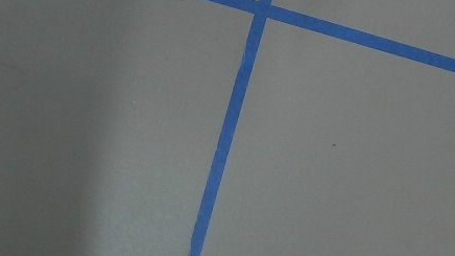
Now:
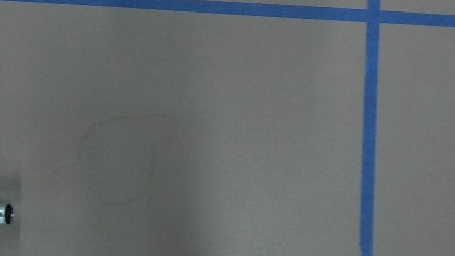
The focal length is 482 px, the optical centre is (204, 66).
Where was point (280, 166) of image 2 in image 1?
[127, 146]
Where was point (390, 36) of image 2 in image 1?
[274, 34]
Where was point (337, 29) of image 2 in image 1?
[221, 15]
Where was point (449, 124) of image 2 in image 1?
[311, 138]
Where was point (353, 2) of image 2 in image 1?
out of view
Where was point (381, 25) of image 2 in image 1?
[268, 21]
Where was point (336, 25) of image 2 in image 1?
[221, 10]
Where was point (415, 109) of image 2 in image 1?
[282, 115]
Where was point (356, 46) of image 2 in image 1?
[236, 37]
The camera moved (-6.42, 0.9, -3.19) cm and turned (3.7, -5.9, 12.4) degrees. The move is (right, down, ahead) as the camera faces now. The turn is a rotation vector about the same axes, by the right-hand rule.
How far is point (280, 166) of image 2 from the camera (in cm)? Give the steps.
Match in image 1: (127, 146)
Lens distortion: small
Corrected for the turn = (127, 146) rotated by (-3.7, 5.9, -12.4) degrees = (199, 187)
Shift in x = 199 - 280 = -81 px
Pixels from centre = 199 - 204 = -5 px
Depth = (focal length * move right - pixels from centre * move ahead) / shift = (482 * (-6.42) - (-5) * (-3.19)) / (-81) = (-3094.44 - 15.95) / (-81) = -3110.39 / (-81) = 38.4 cm
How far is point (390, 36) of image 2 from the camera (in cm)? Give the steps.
Match in image 1: (274, 34)
Lens distortion: small
Corrected for the turn = (274, 34) rotated by (-3.7, 5.9, -12.4) degrees = (320, 45)
Shift in x = 320 - 390 = -70 px
Pixels from centre = 320 - 204 = 116 px
Depth = (focal length * move right - pixels from centre * move ahead) / shift = (482 * (-6.42) - 116 * (-3.19)) / (-70) = (-3094.44 - (-370.04)) / (-70) = -2724.4 / (-70) = 38.9 cm
